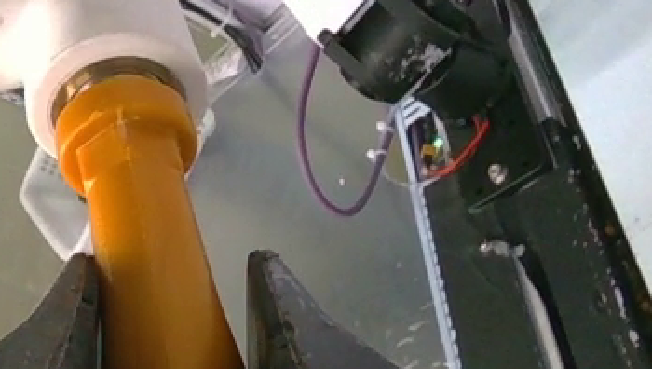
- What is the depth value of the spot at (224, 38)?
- 97.6 cm
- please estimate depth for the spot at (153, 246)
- 12.4 cm
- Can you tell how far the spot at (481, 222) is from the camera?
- 62.1 cm
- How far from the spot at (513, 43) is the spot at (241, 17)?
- 41.3 cm
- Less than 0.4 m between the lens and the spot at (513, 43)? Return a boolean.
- False
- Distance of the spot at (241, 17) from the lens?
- 98.2 cm
